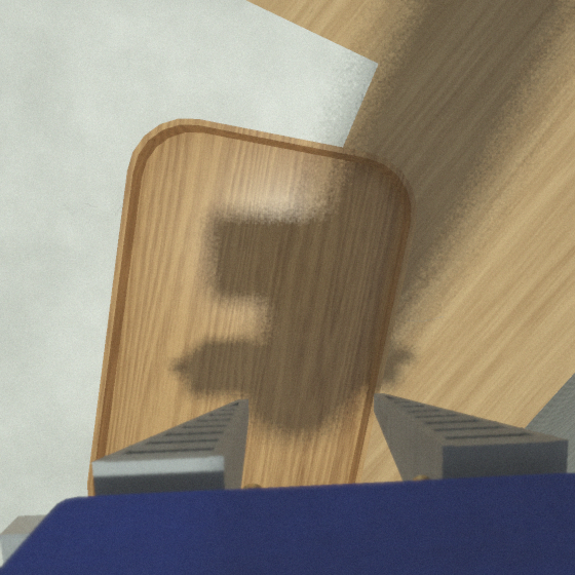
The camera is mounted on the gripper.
The depth of the tray near (x=255, y=296) is 23.7 centimeters.
The depth of the spot at (x=56, y=71) is 22.1 centimeters.
The depth of the spot at (x=177, y=288) is 23.5 centimeters.
The depth of the spot at (x=253, y=207) is 23.0 centimeters.
The depth of the spot at (x=86, y=324) is 23.9 centimeters.
The depth of the spot at (x=420, y=4) is 22.3 centimeters.
Measured point to point, the spot at (x=253, y=207) and the tray near (x=255, y=296) are 5.8 centimeters apart.
